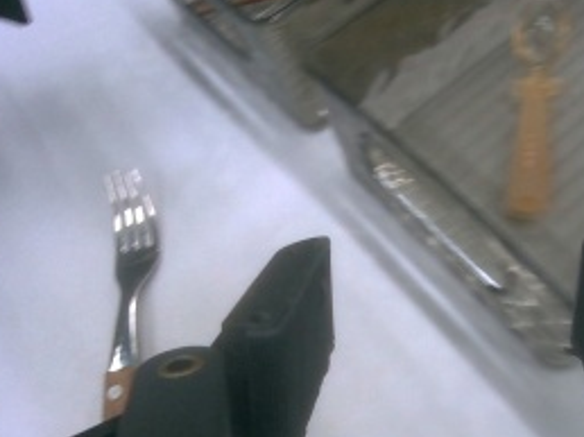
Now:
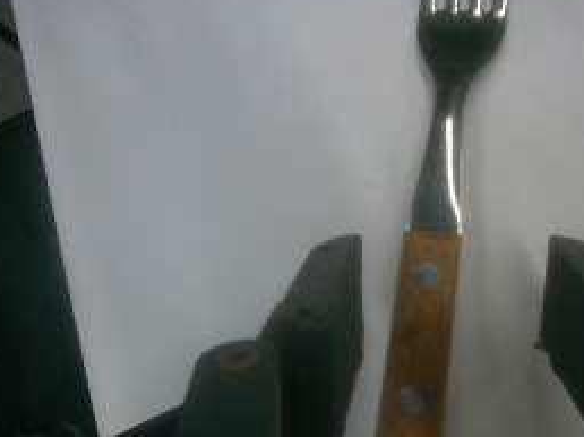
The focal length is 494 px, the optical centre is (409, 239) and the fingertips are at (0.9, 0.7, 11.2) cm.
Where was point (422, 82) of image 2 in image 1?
[119, 291]
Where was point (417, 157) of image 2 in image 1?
[113, 328]
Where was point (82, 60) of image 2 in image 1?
out of view
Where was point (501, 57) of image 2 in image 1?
[159, 266]
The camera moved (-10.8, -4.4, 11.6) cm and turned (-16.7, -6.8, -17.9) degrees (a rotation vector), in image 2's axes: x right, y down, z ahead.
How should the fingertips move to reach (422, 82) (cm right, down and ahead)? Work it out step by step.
In image 1: (119, 291)
Lens distortion: small
Without the rotation = (119, 291) rotated by (16.7, 6.8, 17.9) degrees = (204, 68)
Shift in x = 204 - 422 = -218 px
Pixels from centre = 204 - 409 = -205 px
Depth = (focal length * move right - pixels from centre * move ahead) / shift = (494 * (-10.8) - (-205) * 11.6) / (-218) = (-5335.2 - (-2378)) / (-218) = -2957.2 / (-218) = 13.6 cm
Right of the camera = (x - centre x) * depth / focal length = (422 - 409) * 13.6 / 494 = 0.4 cm
Down from the camera = (y - centre y) * depth / focal length = (82 - 239) * 13.6 / 494 = -4.3 cm
Offset = (right, down, depth) - fingertips = (0.4, -4.3, 13.6) - (0.9, 0.7, 11.2) = (-0.5, -5.0, 2.4) cm
Between the fingers? no
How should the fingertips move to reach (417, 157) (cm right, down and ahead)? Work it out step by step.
In image 1: (113, 328)
Lens distortion: small
Without the rotation = (113, 328) rotated by (16.7, 6.8, 17.9) degrees = (193, 102)
Shift in x = 193 - 417 = -224 px
Pixels from centre = 193 - 409 = -216 px
Depth = (focal length * move right - pixels from centre * move ahead) / shift = (494 * (-10.8) - (-216) * 11.6) / (-224) = (-5335.2 - (-2505.6)) / (-224) = -2829.6 / (-224) = 12.6 cm
Right of the camera = (x - centre x) * depth / focal length = (417 - 409) * 12.6 / 494 = 0.2 cm
Down from the camera = (y - centre y) * depth / focal length = (157 - 239) * 12.6 / 494 = -2.1 cm
Offset = (right, down, depth) - fingertips = (0.2, -2.1, 12.6) - (0.9, 0.7, 11.2) = (-0.7, -2.8, 1.4) cm
Between the fingers? no
